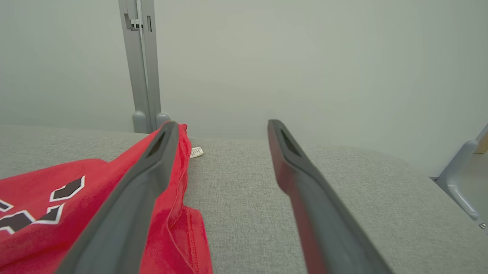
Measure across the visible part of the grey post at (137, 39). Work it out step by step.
True size ≈ 8.0 cm
Endpoints: (124, 41), (156, 37)
Size in the image = √((156 - 124)² + (41 - 37)²) = 32 px
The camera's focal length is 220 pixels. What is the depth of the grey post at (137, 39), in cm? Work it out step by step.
Distance = focal length · true size / size in the image = 220 · 8.0 / 32 = 55.0 cm
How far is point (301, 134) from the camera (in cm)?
65.3
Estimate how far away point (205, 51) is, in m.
0.546
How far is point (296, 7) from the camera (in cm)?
48.7
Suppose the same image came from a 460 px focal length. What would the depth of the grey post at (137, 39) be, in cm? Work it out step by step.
Distance = focal length · true size / size in the image = 460 · 8.0 / 32 = 115.0 cm
